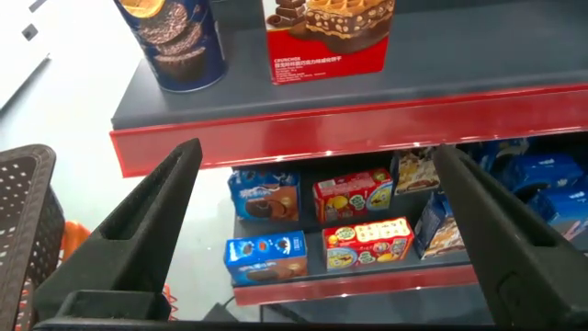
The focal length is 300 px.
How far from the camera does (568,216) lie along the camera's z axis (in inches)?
19.19

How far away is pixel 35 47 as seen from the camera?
7.273 feet

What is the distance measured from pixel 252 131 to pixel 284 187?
34.6 cm

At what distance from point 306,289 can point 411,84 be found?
43.2 cm

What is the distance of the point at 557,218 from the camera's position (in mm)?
489

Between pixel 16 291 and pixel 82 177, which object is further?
pixel 82 177

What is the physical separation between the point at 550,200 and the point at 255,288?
52.8cm

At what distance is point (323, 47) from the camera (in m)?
0.240

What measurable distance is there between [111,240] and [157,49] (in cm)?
20.5

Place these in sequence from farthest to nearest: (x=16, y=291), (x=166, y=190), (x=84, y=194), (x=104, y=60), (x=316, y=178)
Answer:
(x=104, y=60)
(x=84, y=194)
(x=316, y=178)
(x=16, y=291)
(x=166, y=190)

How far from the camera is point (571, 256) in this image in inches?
2.95

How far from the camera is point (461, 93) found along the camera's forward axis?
24.3cm

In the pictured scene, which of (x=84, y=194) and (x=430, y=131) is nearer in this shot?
(x=430, y=131)

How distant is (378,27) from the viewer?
0.232 m

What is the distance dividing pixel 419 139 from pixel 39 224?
0.342 meters

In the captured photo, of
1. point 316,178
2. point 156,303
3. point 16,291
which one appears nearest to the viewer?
point 156,303

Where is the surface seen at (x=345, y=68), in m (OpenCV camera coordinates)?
(0.044, -0.086, 0.255)

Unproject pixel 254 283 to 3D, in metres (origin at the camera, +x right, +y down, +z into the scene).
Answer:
(-0.071, 0.208, 0.546)

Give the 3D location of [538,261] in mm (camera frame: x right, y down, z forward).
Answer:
(60, 23, 73)

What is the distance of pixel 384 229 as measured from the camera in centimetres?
52.1

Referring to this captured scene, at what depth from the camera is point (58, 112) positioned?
72.74 inches

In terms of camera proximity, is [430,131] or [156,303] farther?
[430,131]

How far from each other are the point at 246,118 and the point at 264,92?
0.096 feet
